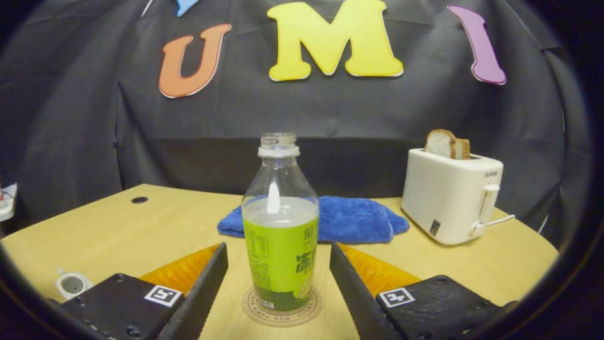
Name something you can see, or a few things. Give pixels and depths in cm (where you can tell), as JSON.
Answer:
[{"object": "round coaster", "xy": [282, 318]}, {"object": "white toaster", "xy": [450, 194], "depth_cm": 26.4}, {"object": "blue cloth", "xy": [347, 220], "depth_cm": 36.3}, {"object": "teapot", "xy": [73, 285]}, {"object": "water bottle", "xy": [280, 223]}, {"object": "worktop", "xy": [139, 236], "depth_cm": 28.7}]

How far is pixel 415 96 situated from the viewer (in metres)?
0.42

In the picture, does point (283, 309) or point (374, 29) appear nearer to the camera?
point (283, 309)

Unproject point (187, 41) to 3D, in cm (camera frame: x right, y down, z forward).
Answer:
(-43.9, -57.2, 56.5)

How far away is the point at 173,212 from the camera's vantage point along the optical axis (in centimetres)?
42.0

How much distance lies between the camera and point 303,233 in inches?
5.37

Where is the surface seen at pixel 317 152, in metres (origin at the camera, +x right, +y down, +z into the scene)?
(0.038, -0.051, 0.516)

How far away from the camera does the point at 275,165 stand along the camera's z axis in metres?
0.14

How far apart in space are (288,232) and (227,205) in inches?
16.23

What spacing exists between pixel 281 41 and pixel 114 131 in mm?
846

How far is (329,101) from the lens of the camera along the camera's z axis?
483 mm

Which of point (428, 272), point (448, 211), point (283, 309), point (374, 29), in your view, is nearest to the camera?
point (283, 309)

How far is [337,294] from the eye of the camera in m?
0.21

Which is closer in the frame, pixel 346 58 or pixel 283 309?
pixel 283 309

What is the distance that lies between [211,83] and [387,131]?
0.55 meters

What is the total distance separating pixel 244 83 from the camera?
21.05 inches

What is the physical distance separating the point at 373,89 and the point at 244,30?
471 millimetres

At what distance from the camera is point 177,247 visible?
0.28m
